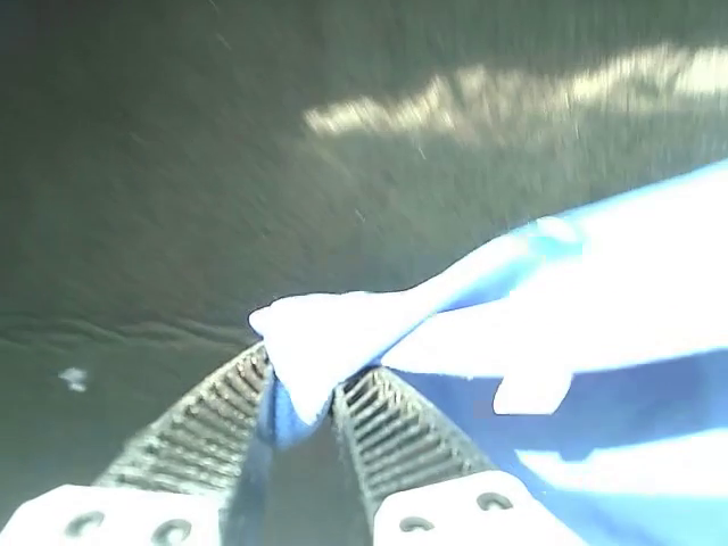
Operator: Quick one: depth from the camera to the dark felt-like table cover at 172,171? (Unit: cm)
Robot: Looks like 23.7 cm.
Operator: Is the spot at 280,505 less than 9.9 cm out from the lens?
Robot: No
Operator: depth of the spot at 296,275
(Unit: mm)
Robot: It's 231 mm away.
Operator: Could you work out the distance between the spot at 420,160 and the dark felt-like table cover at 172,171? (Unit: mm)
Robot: Straight line: 112 mm.
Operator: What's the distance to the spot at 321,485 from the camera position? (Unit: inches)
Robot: Its depth is about 9.5 in.
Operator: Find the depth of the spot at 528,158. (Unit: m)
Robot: Somewhere near 0.214 m.
